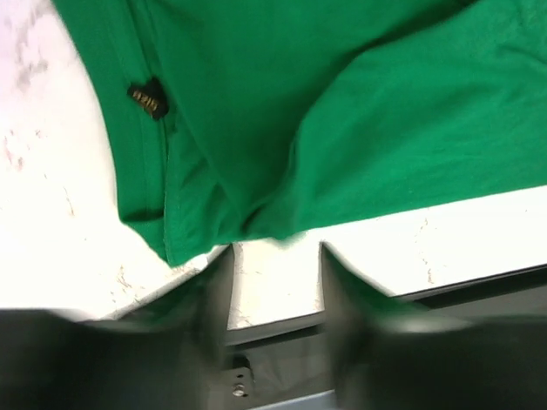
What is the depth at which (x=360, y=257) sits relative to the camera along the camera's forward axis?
0.252 metres

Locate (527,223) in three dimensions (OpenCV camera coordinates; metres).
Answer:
(0.203, 0.015, 0.266)

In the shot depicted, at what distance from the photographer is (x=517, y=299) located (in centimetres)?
33.5

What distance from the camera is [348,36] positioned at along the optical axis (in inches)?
5.97

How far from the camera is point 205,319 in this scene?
0.246 ft

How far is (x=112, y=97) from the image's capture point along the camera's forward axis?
150 mm

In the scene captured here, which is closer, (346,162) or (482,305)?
(346,162)

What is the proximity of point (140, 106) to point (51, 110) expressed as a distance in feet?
0.126

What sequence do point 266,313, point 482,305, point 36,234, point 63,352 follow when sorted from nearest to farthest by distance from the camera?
point 63,352 < point 36,234 < point 266,313 < point 482,305

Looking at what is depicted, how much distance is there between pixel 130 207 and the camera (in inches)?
7.22

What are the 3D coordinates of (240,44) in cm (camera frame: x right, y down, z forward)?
(-1.4, -6.8, 14.6)

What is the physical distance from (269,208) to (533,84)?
6.38 inches

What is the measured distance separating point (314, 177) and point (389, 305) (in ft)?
0.387

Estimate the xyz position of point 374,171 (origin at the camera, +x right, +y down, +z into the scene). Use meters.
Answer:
(0.060, -0.019, 0.200)

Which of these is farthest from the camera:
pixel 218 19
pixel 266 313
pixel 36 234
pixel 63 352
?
pixel 266 313

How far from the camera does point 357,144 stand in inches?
7.28

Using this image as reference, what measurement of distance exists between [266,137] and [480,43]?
0.113 m

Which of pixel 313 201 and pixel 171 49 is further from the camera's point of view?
pixel 313 201

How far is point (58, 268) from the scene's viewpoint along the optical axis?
206 mm

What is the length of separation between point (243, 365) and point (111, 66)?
10.21 inches

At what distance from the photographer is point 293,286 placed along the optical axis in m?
0.259

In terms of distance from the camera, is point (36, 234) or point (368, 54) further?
point (36, 234)

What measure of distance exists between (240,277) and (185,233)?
6.4 centimetres
